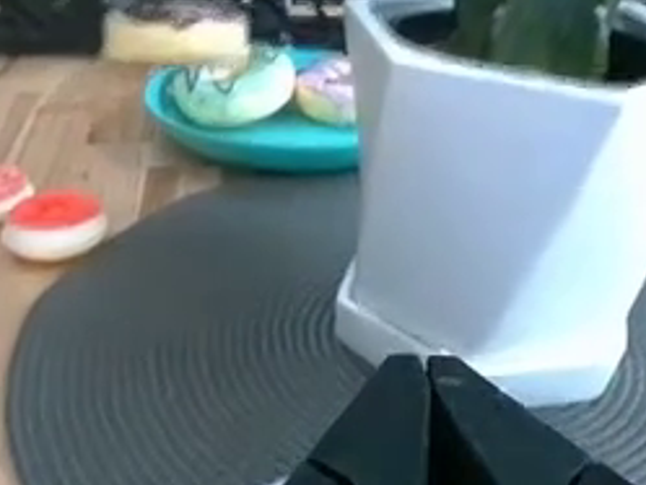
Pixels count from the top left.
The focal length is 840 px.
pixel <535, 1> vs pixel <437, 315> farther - pixel <437, 315>
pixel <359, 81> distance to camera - 32 cm
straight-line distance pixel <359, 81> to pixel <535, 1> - 7 cm
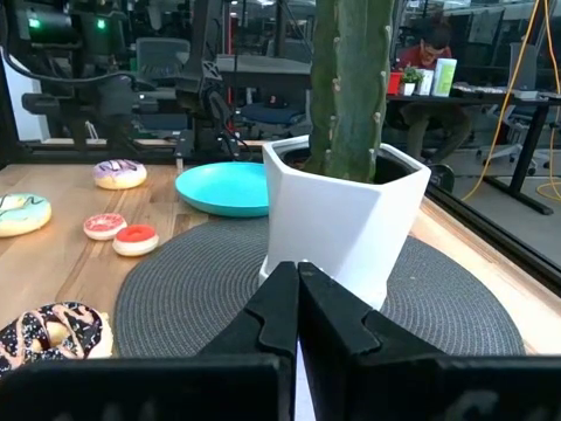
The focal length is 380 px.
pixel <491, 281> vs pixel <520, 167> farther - pixel <520, 167>
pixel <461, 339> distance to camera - 33 cm
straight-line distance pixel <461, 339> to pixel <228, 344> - 33 cm
